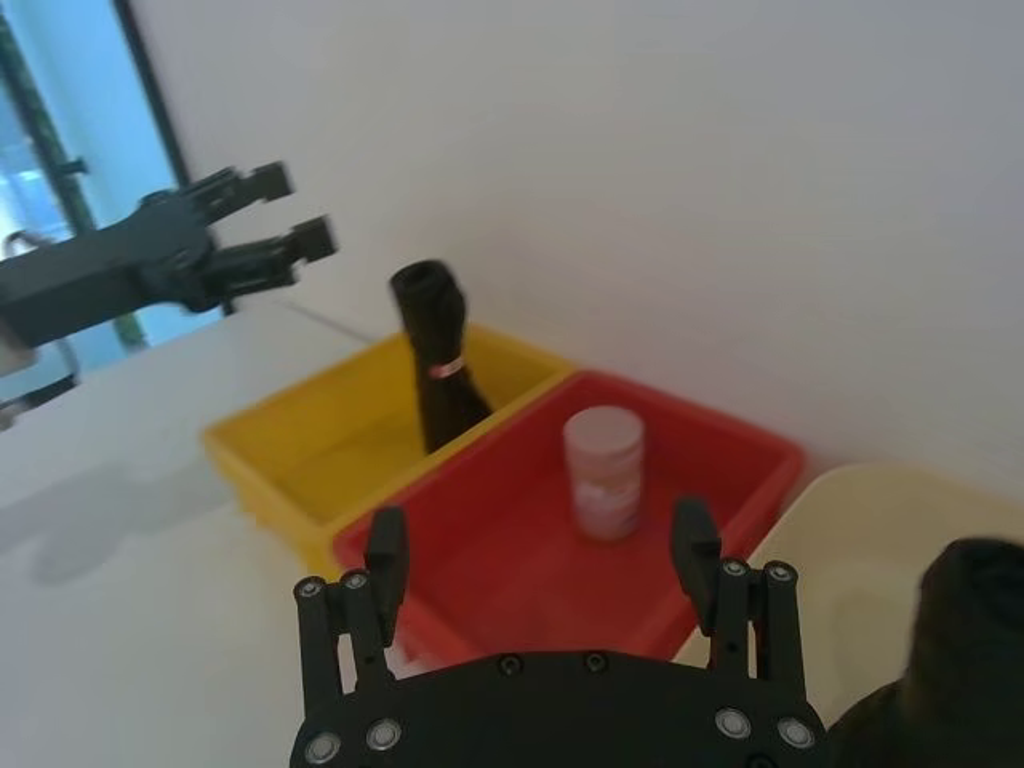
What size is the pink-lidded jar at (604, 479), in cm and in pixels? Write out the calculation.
True size ≈ 8.9 cm
Endpoints: (604, 407), (604, 540)
Size in the image = 540 - 407 = 133 px
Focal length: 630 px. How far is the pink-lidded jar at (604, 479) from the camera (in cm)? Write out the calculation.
Distance = focal length × true size / size in the image = 630 × 8.9 / 133 = 42.2 cm
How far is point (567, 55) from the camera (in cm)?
39.3
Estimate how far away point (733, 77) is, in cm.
32.9
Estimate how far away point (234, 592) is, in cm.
42.4
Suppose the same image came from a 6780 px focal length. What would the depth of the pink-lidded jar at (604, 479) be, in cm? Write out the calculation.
Distance = focal length × true size / size in the image = 6780 × 8.9 / 133 = 453.7 cm
